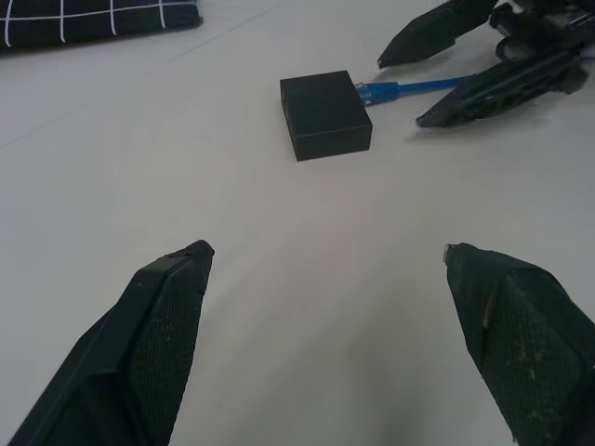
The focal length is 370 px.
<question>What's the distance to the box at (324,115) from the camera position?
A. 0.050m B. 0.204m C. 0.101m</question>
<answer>B.</answer>
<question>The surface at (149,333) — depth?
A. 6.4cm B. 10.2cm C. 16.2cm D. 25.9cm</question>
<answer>A.</answer>
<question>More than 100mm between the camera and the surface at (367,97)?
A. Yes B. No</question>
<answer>A.</answer>
